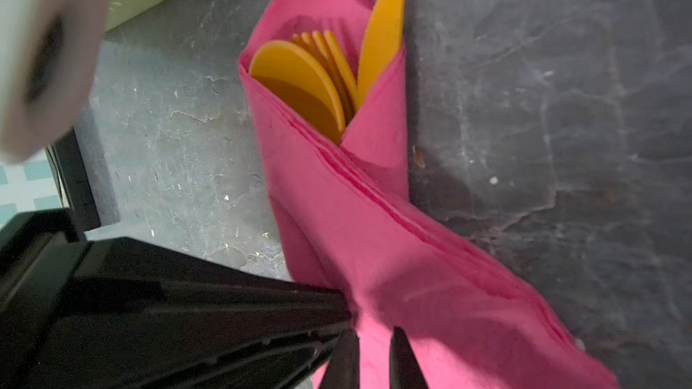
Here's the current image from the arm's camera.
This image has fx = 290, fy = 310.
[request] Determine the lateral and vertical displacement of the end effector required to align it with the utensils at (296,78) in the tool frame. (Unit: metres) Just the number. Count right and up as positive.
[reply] (-0.025, 0.073)
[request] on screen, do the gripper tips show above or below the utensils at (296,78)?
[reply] below
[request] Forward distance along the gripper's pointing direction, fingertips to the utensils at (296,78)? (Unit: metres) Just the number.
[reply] 0.041
